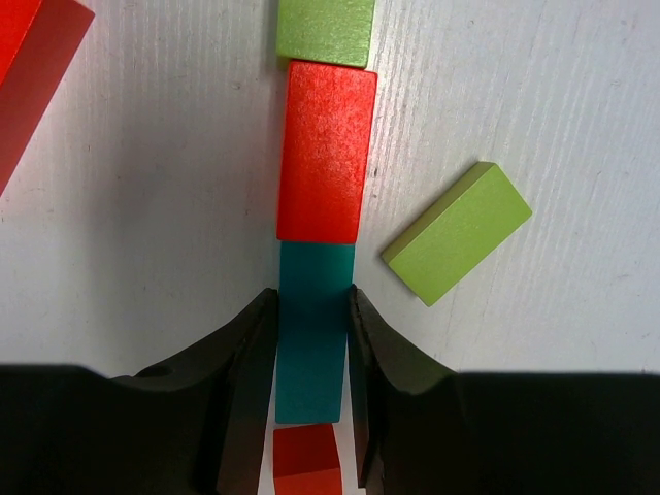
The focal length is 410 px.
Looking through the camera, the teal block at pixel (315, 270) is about 0.14 metres away.
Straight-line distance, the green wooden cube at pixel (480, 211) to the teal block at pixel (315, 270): 0.06 metres.
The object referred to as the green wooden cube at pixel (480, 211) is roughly 0.05 metres long.
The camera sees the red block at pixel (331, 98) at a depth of 0.11 metres.
